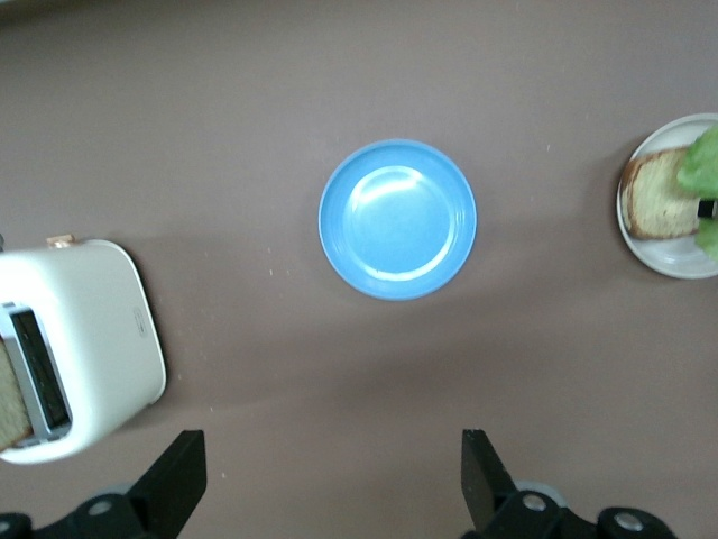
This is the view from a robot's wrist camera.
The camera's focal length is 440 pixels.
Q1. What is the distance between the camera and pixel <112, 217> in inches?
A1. about 22.8 in

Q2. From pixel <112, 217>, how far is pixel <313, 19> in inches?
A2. about 14.5 in

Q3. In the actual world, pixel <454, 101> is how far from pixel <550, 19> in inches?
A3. about 6.0 in

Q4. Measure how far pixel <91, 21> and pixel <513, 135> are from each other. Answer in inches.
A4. about 21.9 in

